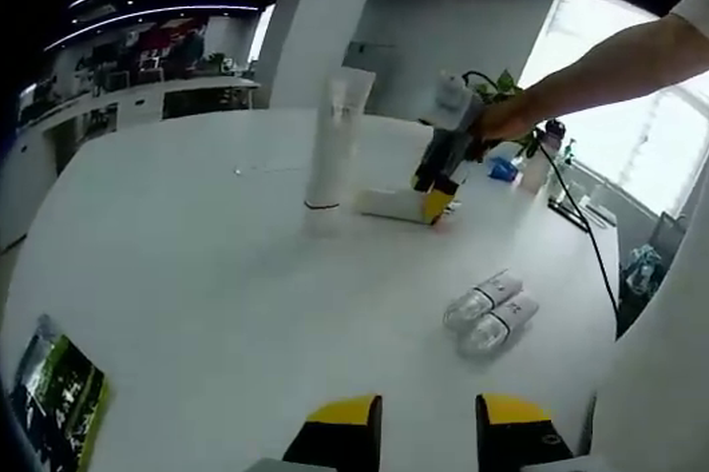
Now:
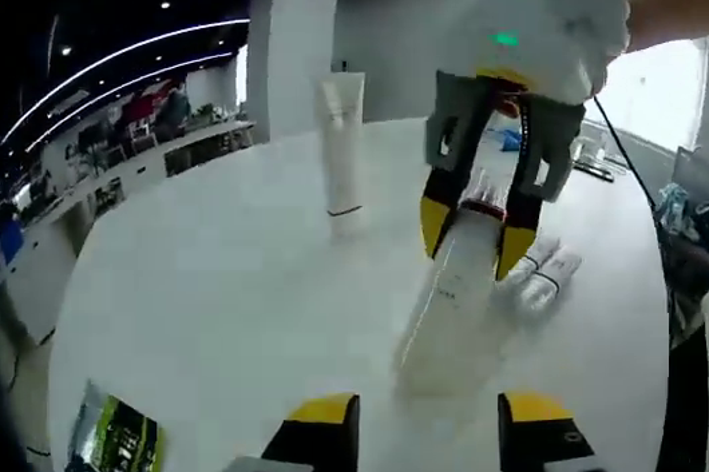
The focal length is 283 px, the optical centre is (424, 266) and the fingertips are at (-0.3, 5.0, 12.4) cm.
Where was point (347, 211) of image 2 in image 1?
[325, 207]
